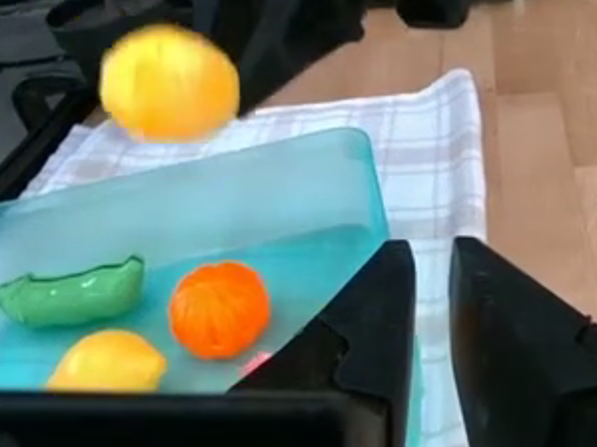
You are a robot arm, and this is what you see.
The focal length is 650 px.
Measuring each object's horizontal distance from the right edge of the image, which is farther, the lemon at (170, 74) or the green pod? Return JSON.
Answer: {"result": "the green pod"}
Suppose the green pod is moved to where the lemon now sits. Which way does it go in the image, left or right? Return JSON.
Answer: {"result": "right"}
